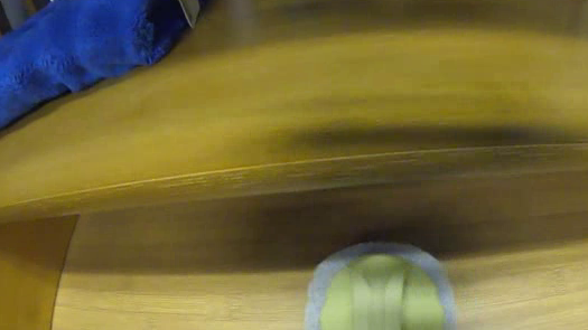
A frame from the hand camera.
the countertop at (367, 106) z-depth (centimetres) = 12.3
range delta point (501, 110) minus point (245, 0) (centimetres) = -14.5
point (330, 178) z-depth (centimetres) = 11.1
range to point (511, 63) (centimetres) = 12.8
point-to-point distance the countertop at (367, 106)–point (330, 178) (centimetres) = 3.3
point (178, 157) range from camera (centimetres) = 12.9
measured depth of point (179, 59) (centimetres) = 19.2
